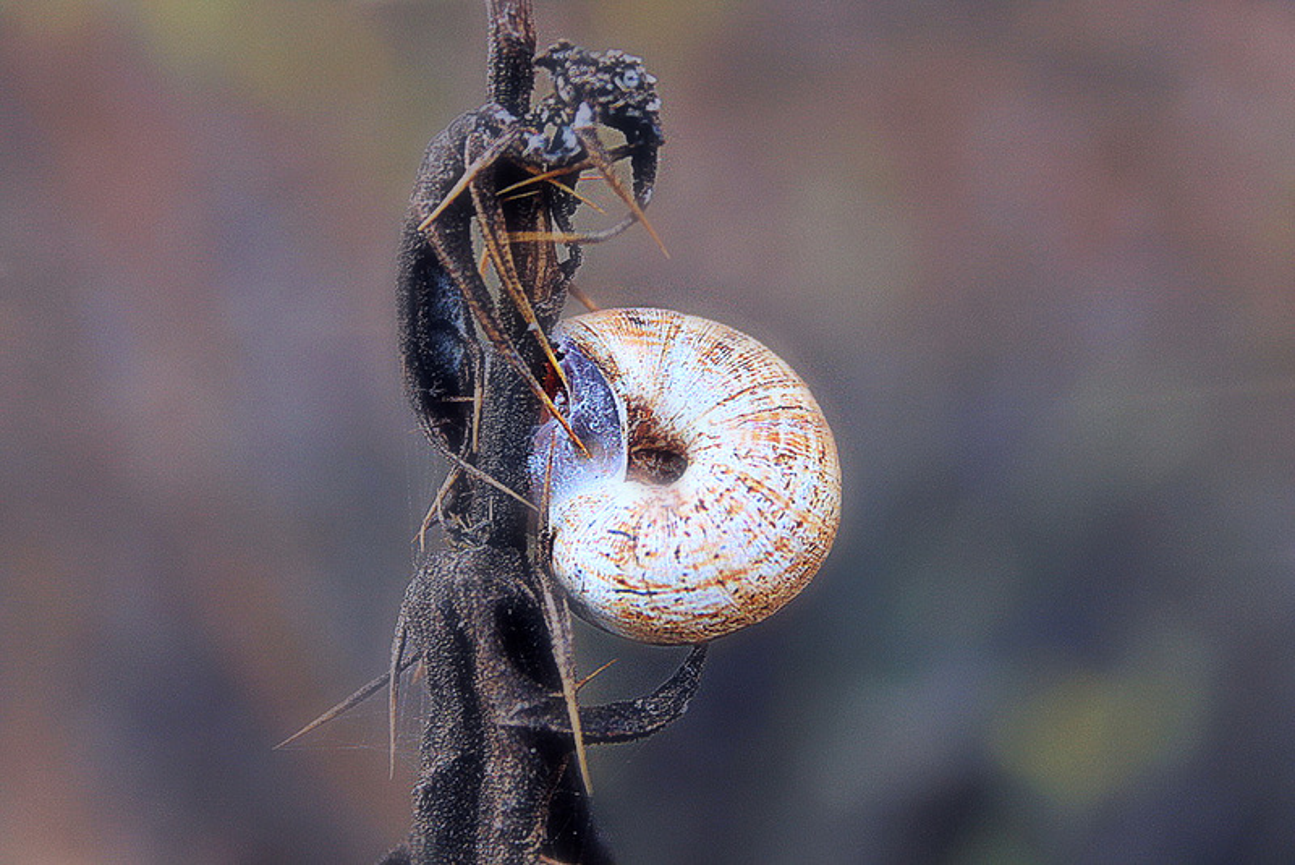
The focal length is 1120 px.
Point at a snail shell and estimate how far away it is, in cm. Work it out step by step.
Position in the image: (683, 475)
Edge pixels: (635, 310), (729, 630)
Apparent size = sqrt((729 - 635)^2 + (630 - 310)^2) = 334 px
Physical size ≈ 1.5 cm
Depth = focal length * physical size / apparent size = 1120 * 1.5 / 334 = 5.0 cm
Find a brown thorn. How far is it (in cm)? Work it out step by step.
Position in the image: (562, 635)
Edge pixels: (549, 447), (585, 794)
Apparent size = sqrt((585 - 549)^2 + (794 - 447)^2) = 349 px
Physical size ≈ 1.5 cm
Depth = focal length * physical size / apparent size = 1120 * 1.5 / 349 = 4.8 cm
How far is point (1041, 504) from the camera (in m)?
0.069
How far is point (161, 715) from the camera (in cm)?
7.0
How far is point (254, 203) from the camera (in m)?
0.063
